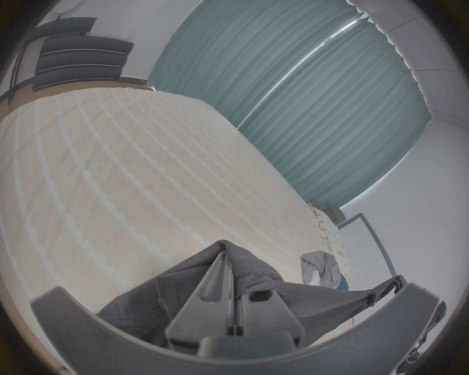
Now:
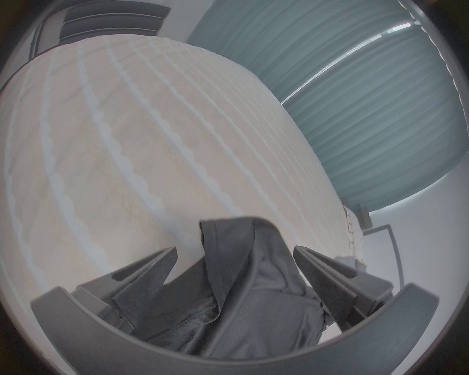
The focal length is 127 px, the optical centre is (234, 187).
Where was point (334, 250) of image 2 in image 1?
[299, 249]
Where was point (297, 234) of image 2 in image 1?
[246, 239]
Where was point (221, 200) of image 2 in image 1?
[173, 221]
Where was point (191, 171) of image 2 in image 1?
[151, 205]
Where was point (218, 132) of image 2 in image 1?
[169, 173]
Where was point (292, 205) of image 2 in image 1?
[239, 217]
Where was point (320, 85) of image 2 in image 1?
[271, 104]
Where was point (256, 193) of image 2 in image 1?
[202, 213]
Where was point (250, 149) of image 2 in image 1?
[197, 181]
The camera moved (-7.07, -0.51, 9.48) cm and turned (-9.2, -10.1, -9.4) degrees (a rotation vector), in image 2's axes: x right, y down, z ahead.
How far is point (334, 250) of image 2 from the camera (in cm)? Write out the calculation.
Match in image 1: (299, 249)
Lens distortion: too large to triangulate
Estimated depth ≈ 42.8 cm
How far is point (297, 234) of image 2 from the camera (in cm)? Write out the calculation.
Match in image 1: (246, 239)
Lens distortion: too large to triangulate
Estimated depth ≈ 27.1 cm
